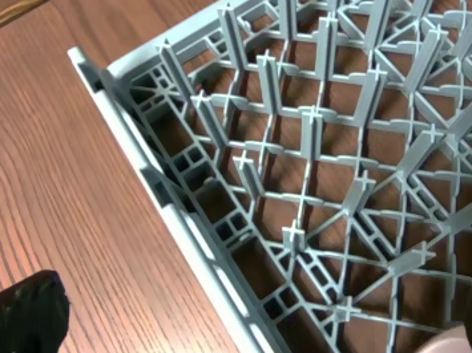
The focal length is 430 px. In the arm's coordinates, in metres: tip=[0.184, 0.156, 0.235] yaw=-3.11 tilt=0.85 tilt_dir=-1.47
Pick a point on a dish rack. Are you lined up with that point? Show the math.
Dish rack: at (395, 125)
Going straight down, the gripper lands at: (281, 315)
Gap right in the picture ≈ 0.095 m
Gap up in the picture ≈ 0.146 m
Picture right, in the arm's axes = (cos(yaw), sin(yaw)) = (cos(-3.11), sin(-3.11)) = (-1.000, -0.032)
Picture up, in the arm's axes = (-sin(yaw), cos(yaw)) = (0.032, -1.000)
Move = gap right * picture right + gap up * picture up = 0.095 * (-1.000, -0.032) + 0.146 * (0.032, -1.000) = (-0.090, -0.149) m
Target = tip + move = (0.184, 0.156) + (-0.090, -0.149) = (0.094, 0.007) m
Length of the move = sqrt((-0.090)^2 + (-0.149)^2) = 0.174 m
Lined up (within 0.02 m)? 0.174 >= 0.02, so no
